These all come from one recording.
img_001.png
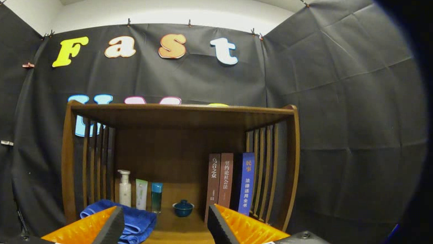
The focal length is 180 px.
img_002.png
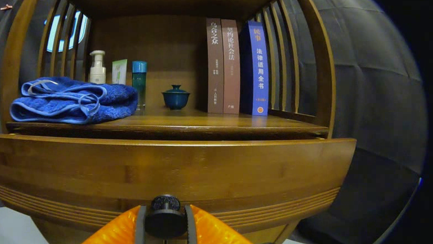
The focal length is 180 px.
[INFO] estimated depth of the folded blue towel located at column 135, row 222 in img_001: 14.0 in.
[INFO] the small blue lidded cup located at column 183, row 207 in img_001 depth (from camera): 21.2 in.
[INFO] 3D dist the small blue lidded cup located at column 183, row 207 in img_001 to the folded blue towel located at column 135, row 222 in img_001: 8.2 in.
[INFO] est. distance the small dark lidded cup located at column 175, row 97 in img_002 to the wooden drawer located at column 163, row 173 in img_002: 11.8 in.
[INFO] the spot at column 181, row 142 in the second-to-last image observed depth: 27.1 in.
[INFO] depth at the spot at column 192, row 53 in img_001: 50.4 in.
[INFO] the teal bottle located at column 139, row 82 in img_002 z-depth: 16.1 in.
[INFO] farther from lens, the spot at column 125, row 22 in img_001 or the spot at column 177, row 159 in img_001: The spot at column 125, row 22 in img_001.
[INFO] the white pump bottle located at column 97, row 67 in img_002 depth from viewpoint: 14.5 in.
